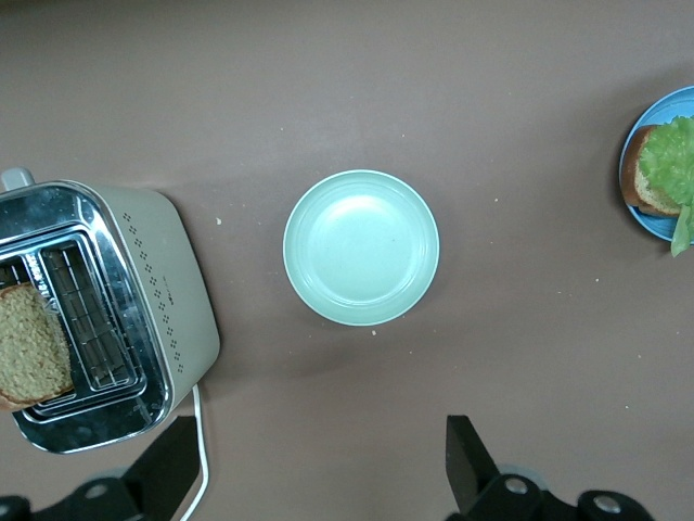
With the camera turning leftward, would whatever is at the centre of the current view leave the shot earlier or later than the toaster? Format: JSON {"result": "earlier"}
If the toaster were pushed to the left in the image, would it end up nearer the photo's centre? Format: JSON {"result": "no"}
